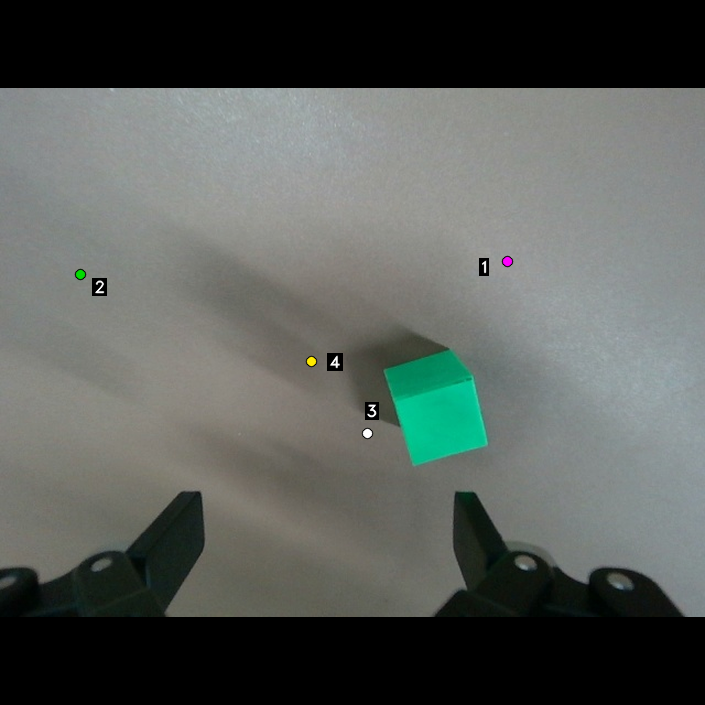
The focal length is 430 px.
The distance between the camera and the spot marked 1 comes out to eighteen centimetres.
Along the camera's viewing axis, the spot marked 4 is nineteen centimetres out.
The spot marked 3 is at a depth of twenty-one centimetres.
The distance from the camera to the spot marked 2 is eighteen centimetres.
